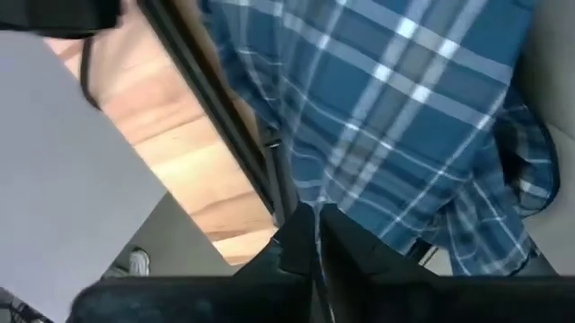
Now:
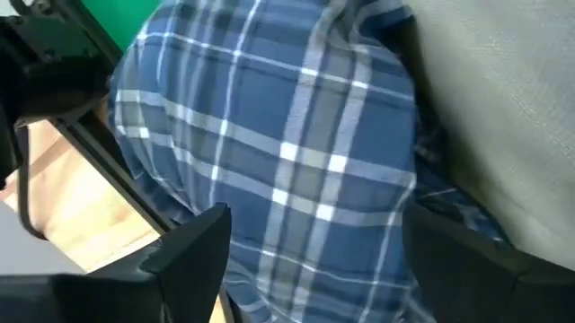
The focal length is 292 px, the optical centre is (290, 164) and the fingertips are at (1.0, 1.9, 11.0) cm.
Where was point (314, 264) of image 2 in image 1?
[392, 142]
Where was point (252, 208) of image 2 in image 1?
[351, 81]
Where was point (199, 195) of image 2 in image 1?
[297, 65]
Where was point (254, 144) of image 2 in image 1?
[374, 19]
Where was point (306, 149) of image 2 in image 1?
[424, 29]
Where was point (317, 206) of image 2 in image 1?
[415, 87]
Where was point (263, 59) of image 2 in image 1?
out of view
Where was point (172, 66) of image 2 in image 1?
out of view
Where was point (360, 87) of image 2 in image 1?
out of view
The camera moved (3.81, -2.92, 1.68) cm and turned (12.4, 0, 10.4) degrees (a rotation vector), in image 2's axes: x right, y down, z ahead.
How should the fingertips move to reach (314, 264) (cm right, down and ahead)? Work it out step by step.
Same point in image 1: (392, 142)
Lens distortion: small
Without the rotation = (392, 142) rotated by (-12.4, 0, -10.4) degrees = (392, 187)
Parallax in x = 392 - 314 = 78 px
Pixels from centre = 392 - 290 = 102 px
Depth = (focal length * move right - pixels from centre * move ahead) / parallax = (292 * 3.81 - 102 * 1.68) / 78 = (1112.52 - 171.36) / 78 = 941.16 / 78 = 12.1 cm
Right of the camera = (x - centre x) * depth / focal length = (314 - 290) * 12.1 / 292 = 1.0 cm
Down from the camera = (y - centre y) * depth / focal length = (264 - 164) * 12.1 / 292 = 4.1 cm
Offset = (right, down, depth) - fingertips = (1.0, 4.1, 12.1) - (1.0, 1.9, 11.0) = (0.0, 2.2, 1.1) cm
Is that point where the fingertips would close? no
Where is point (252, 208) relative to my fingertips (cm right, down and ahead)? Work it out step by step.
Same point in image 1: (351, 81)
Lens distortion: small
Without the rotation = (351, 81) rotated by (-12.4, 0, -10.4) degrees = (339, 137)
Parallax in x = 339 - 252 = 87 px
Pixels from centre = 339 - 290 = 49 px
Depth = (focal length * move right - pixels from centre * move ahead) / parallax = (292 * 3.81 - 49 * 1.68) / 87 = (1112.52 - 82.32) / 87 = 1030.2 / 87 = 11.8 cm
Right of the camera = (x - centre x) * depth / focal length = (252 - 290) * 11.8 / 292 = -1.5 cm
Down from the camera = (y - centre y) * depth / focal length = (208 - 164) * 11.8 / 292 = 1.8 cm
Offset = (right, down, depth) - fingertips = (-1.5, 1.8, 11.8) - (1.0, 1.9, 11.0) = (-2.5, -0.1, 0.8) cm
Is that point where the fingertips would close? maybe
